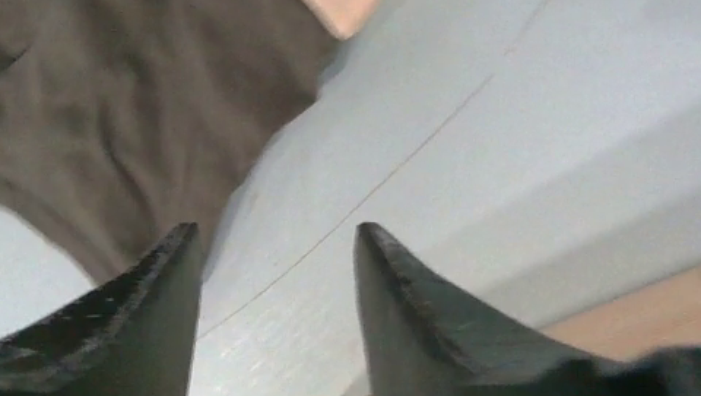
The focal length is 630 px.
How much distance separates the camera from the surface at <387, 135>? Maybe 22.6 cm.
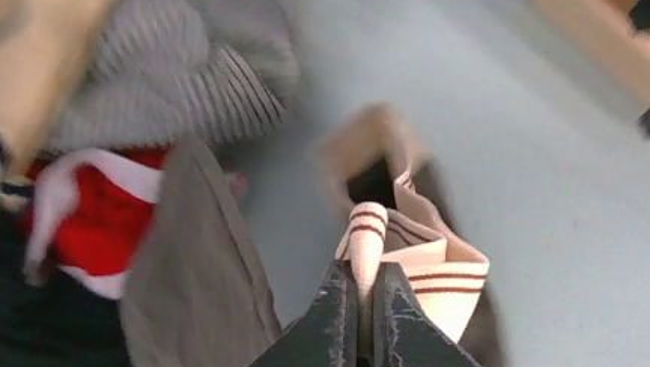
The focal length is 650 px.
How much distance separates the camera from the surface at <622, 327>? Maybe 41.4 cm.
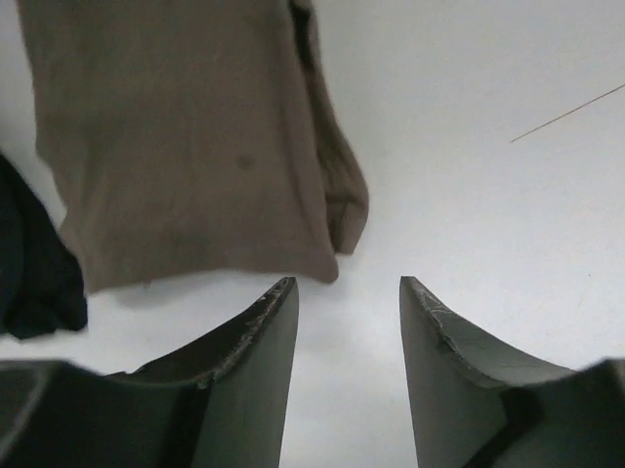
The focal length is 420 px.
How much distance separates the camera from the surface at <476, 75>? Maybe 15.0 cm.
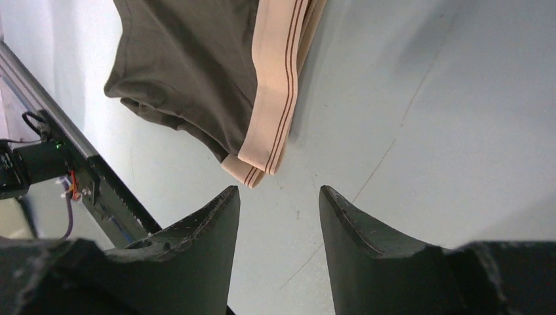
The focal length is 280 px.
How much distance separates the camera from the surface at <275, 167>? Maybe 21.0 cm.
